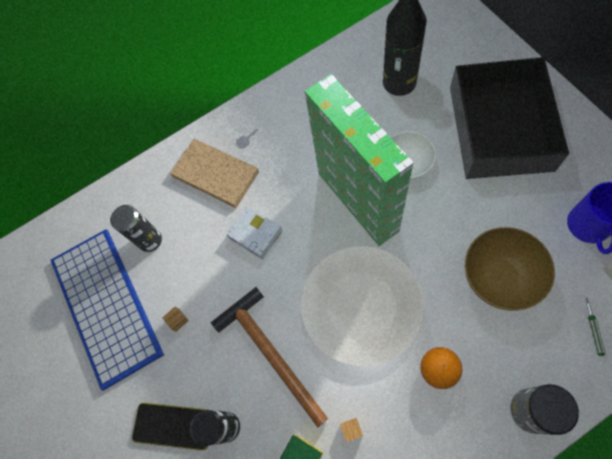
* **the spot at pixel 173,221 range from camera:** 108 cm
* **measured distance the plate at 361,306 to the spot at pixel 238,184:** 36 cm
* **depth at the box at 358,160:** 79 cm
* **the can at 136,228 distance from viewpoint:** 95 cm
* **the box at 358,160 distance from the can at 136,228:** 44 cm
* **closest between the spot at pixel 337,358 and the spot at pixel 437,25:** the spot at pixel 337,358
